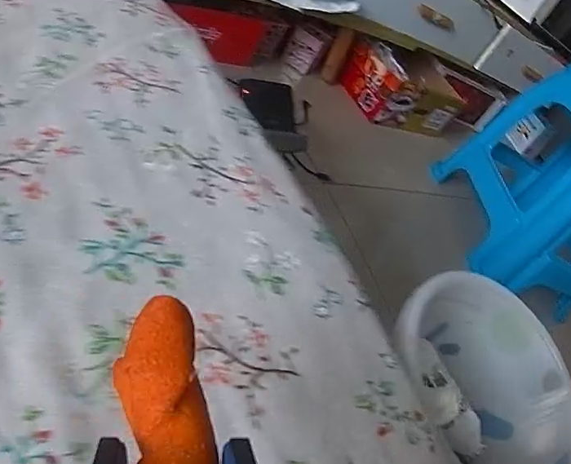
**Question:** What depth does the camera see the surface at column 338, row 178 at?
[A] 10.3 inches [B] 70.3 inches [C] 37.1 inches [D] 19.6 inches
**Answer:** [C]

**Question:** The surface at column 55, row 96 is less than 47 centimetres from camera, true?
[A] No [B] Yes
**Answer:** [B]

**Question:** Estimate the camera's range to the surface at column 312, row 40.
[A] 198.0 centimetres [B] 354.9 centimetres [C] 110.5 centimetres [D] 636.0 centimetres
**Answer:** [C]

